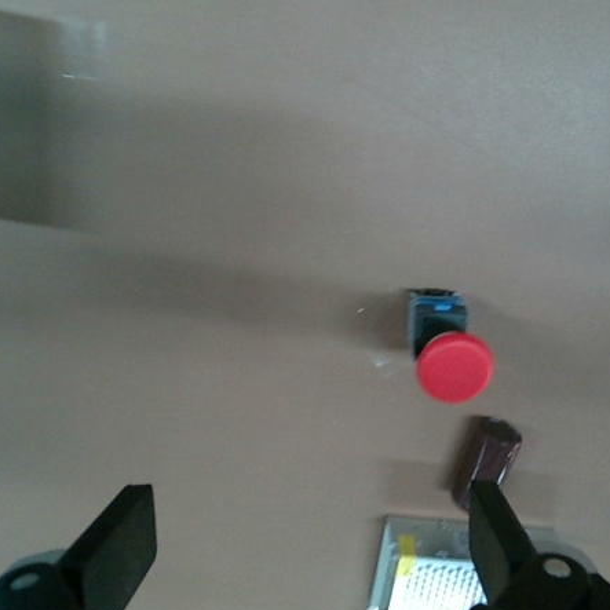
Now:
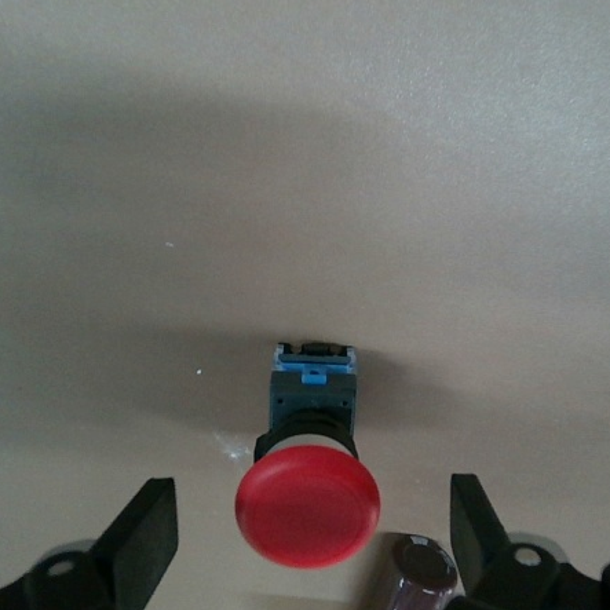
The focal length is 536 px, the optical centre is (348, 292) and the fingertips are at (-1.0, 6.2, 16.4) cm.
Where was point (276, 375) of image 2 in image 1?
[418, 306]
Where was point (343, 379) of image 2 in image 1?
[458, 307]
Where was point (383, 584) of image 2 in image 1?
[473, 446]
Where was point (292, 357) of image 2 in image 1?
[423, 297]
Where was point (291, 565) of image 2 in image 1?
[446, 400]
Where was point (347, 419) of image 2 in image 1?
[462, 330]
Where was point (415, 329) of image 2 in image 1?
[492, 280]
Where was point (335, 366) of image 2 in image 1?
[451, 301]
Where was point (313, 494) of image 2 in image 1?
[462, 356]
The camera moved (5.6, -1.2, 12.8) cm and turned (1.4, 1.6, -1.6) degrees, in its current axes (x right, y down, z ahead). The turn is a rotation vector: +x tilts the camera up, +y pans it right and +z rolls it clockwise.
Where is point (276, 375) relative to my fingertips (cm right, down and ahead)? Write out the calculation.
In image 1: (418, 306)
Lens distortion: small
Without the rotation = (418, 306) rotated by (-1.4, -1.6, 1.6) degrees = (402, 321)
Disparity in x = 402 - 276 = 126 px
Pixels from centre = 402 - 348 = 54 px
Depth = (focal length × move right - pixels from centre × move ahead) / disparity = (536 × 5.6 - 54 × 12.8) / 126 = (3001.6 - 691.2) / 126 = 2310.4 / 126 = 18.3 cm
Right of the camera = (x - centre x) × depth / focal length = (276 - 348) × 18.3 / 536 = -2.5 cm
Down from the camera = (y - centre y) × depth / focal length = (375 - 292) × 18.3 / 536 = 2.8 cm
Offset = (right, down, depth) - fingertips = (-2.5, 2.8, 18.3) - (-1.0, 6.2, 16.4) = (-1.5, -3.4, 1.9) cm
Between the fingers? no
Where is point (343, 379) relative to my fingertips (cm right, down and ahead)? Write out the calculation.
In image 1: (458, 307)
Lens distortion: small
Without the rotation = (458, 307) rotated by (-1.4, -1.6, 1.6) degrees = (442, 323)
Disparity in x = 442 - 343 = 99 px
Pixels from centre = 442 - 348 = 94 px
Depth = (focal length × move right - pixels from centre × move ahead) / disparity = (536 × 5.6 - 94 × 12.8) / 99 = (3001.6 - 1203.2) / 99 = 1798.4 / 99 = 18.2 cm
Right of the camera = (x - centre x) × depth / focal length = (343 - 348) × 18.2 / 536 = -0.2 cm
Down from the camera = (y - centre y) × depth / focal length = (379 - 292) × 18.2 / 536 = 3.0 cm
Offset = (right, down, depth) - fingertips = (-0.2, 3.0, 18.2) - (-1.0, 6.2, 16.4) = (0.8, -3.2, 1.8) cm
Between the fingers? no
